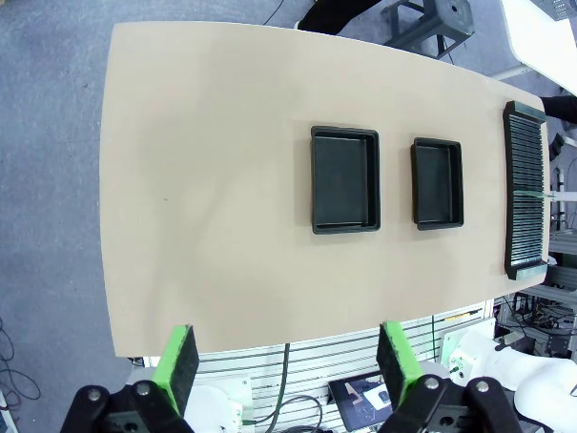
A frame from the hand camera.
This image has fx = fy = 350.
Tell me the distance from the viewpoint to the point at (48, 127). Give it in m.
1.186 m
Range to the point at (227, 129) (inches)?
22.3 in
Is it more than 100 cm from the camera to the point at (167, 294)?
no
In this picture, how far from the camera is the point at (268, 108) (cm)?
58.7 cm
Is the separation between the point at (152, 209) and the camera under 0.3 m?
no
